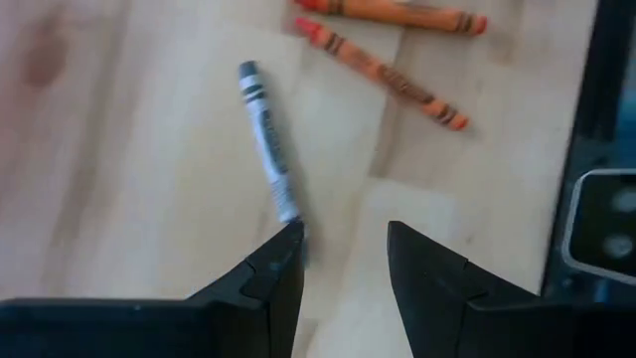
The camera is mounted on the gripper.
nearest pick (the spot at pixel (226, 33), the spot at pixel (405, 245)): spot at pixel (405, 245)
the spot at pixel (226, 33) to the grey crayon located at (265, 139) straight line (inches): 2.2
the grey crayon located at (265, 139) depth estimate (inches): 5.6
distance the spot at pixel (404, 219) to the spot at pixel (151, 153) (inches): 4.8
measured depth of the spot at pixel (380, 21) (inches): 6.0
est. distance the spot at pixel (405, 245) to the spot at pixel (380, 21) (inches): 4.5
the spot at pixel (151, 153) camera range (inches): 5.7
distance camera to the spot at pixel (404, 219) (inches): 6.0
